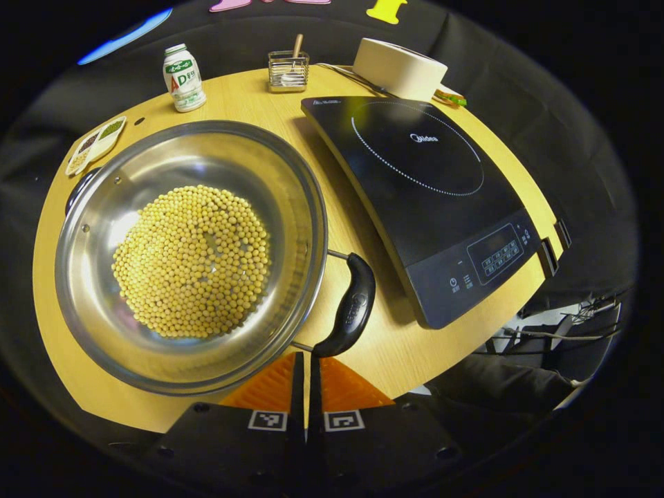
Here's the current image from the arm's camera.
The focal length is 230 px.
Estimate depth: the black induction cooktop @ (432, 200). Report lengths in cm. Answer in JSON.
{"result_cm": 21}
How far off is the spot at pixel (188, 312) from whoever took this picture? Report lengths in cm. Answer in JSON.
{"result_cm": 17}
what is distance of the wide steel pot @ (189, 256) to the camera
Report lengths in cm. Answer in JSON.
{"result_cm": 19}
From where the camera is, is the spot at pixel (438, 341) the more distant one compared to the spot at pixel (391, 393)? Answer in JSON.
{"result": true}
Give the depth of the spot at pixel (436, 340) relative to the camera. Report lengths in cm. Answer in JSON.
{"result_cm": 22}
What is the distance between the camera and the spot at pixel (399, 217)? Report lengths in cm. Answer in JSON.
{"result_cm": 20}
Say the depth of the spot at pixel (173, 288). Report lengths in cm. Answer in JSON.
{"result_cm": 18}
